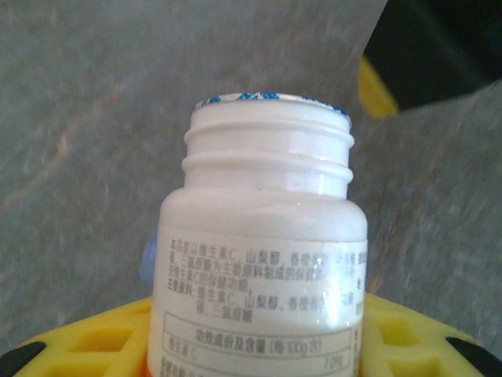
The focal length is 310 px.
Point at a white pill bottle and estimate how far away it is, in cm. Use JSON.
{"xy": [260, 262], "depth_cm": 5.2}
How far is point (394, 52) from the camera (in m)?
0.146
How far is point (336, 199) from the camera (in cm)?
6.1
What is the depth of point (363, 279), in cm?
6.5
